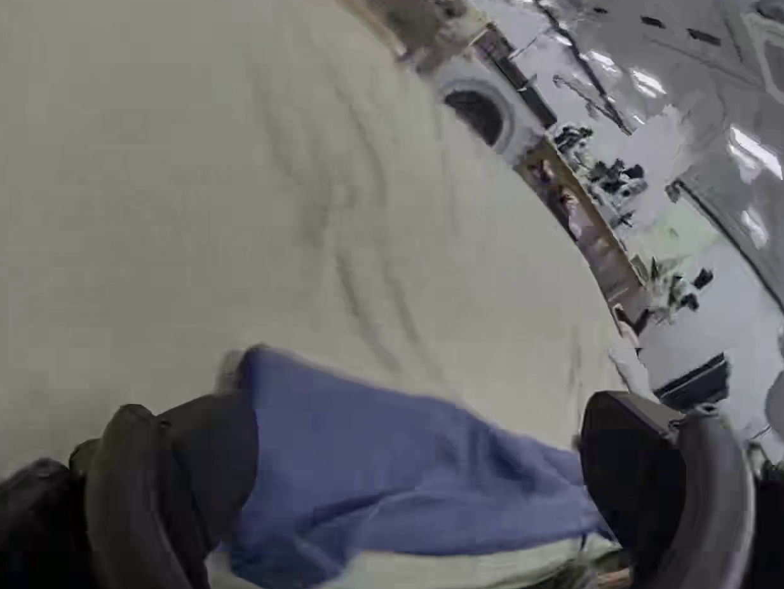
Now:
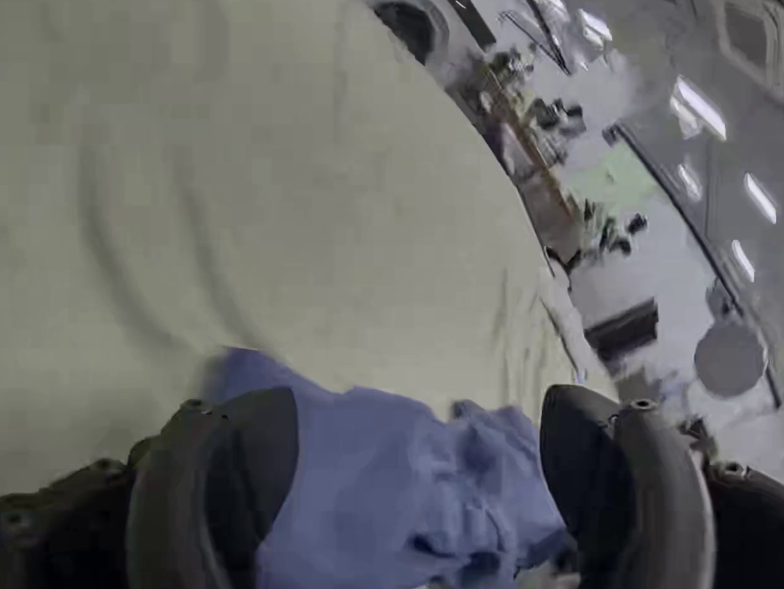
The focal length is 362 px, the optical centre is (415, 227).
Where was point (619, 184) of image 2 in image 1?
[684, 239]
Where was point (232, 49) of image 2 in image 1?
[381, 174]
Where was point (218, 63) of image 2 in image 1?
[376, 187]
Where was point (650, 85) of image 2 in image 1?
[706, 133]
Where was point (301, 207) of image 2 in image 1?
[442, 289]
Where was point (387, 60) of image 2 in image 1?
[470, 156]
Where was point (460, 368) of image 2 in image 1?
[547, 405]
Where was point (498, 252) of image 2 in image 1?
[571, 317]
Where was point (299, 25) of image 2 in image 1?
[410, 141]
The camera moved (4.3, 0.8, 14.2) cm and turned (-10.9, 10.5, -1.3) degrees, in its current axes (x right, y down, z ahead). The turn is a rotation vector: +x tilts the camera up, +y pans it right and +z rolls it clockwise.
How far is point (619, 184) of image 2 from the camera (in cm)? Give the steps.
Match in image 1: (684, 239)
Lens distortion: too large to triangulate
Depth: about 531.4 cm
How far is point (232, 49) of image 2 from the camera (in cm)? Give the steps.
Match in image 1: (381, 174)
Lens distortion: too large to triangulate
Depth: about 27.4 cm
